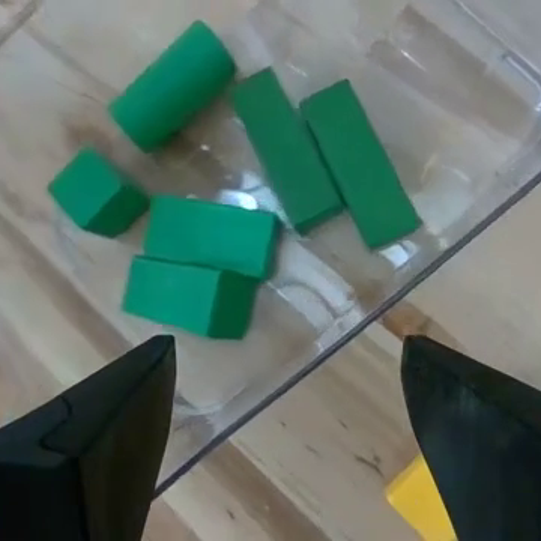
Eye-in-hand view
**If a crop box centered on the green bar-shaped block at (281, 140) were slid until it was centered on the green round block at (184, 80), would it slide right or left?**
Left.

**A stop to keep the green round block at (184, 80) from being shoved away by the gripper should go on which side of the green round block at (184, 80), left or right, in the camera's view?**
Left.

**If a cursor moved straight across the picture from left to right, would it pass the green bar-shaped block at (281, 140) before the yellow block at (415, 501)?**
Yes.

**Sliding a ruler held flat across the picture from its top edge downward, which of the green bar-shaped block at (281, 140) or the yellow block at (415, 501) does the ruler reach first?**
The green bar-shaped block.

